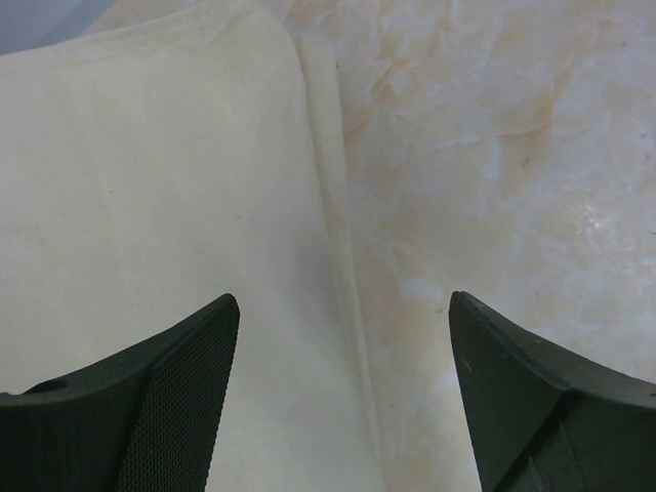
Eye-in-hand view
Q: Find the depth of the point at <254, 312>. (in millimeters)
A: 223 millimeters
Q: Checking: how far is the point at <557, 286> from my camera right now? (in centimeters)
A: 25 centimeters
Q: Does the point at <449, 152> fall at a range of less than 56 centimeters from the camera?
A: yes
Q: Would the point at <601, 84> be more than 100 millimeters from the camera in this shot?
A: yes
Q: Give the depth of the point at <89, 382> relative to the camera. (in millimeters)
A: 77 millimeters
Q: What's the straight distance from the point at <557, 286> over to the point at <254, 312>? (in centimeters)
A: 17 centimeters
